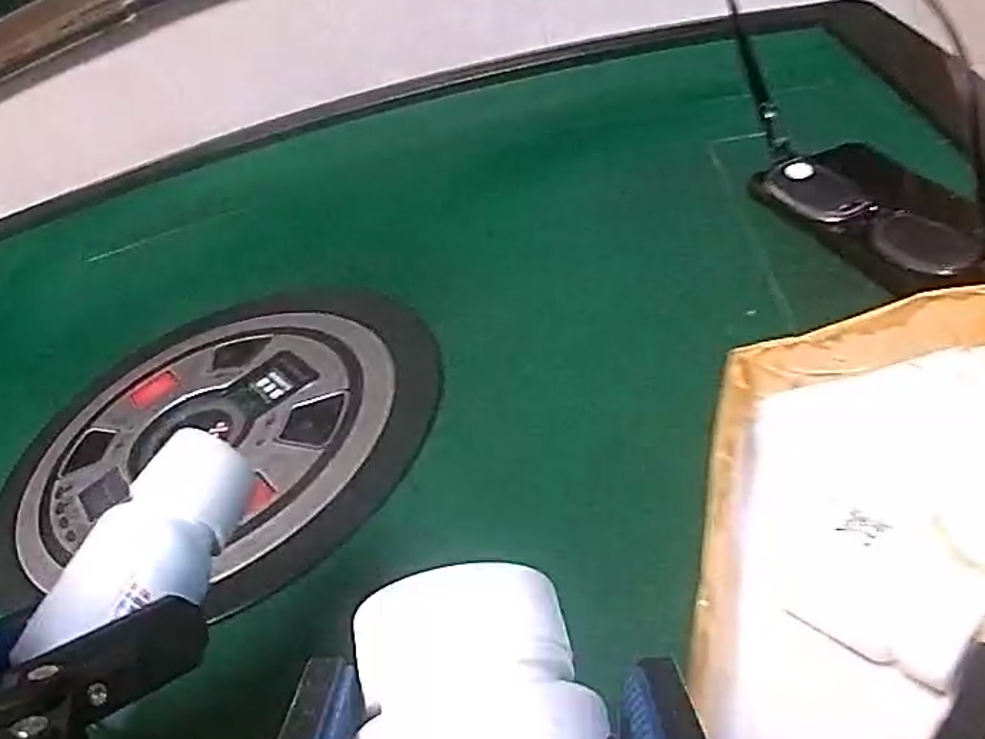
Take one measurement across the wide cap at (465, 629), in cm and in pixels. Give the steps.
Real span ≈ 3.0 cm
Edge pixels: (354, 649), (561, 612)
Span in the image = sqrt((561 - 354)^2 + (649 - 612)^2) = 210 px
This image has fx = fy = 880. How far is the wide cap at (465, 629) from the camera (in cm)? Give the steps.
Distance from the camera = focal length * real span / span in the image = 880 * 3.0 / 210 = 12.6 cm
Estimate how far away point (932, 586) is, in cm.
18.9
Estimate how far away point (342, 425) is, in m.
0.357
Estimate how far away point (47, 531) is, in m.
0.359
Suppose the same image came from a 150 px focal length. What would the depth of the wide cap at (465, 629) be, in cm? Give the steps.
Distance from the camera = focal length * real span / span in the image = 150 * 3.0 / 210 = 2.1 cm
